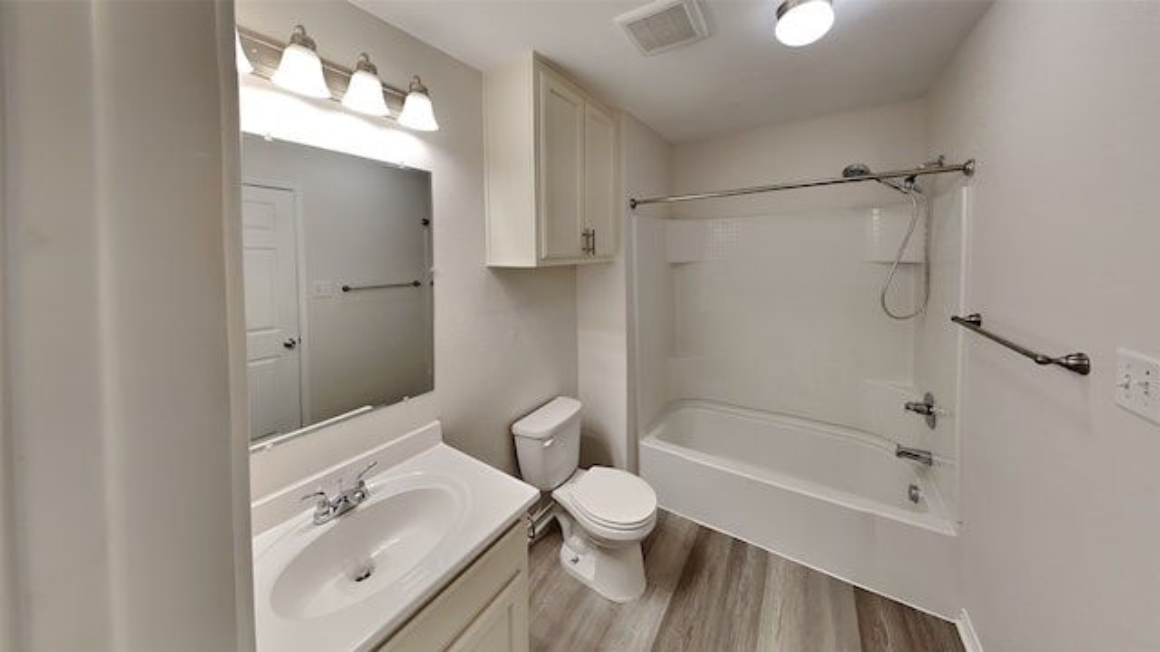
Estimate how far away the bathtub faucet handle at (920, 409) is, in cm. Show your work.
Edges: (931, 392), (931, 429)
Real size ~ 17.5 cm
Size in pixels = 429 - 392 = 37 px
Focal length ~ 410 px
Distance from the camera = focal length * real size / size in pixels = 410 * 17.5 / 37 = 193.9 cm
